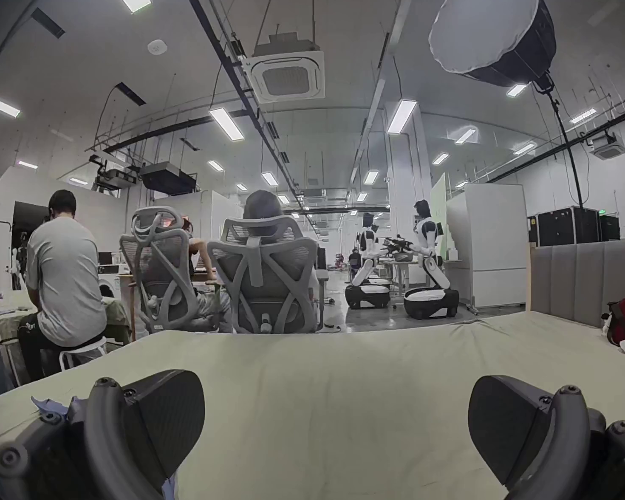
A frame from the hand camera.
I need the actual distance from pixel (493, 123) to pixel (444, 228), not the on-screen one. Use meters.
5.52 metres
Quick one: depth of pixel (444, 228)? Use meters.
3.29 metres
Based on this photo, what's the distance between pixel (387, 103) and pixel (459, 254)? Use meters.
4.61 metres
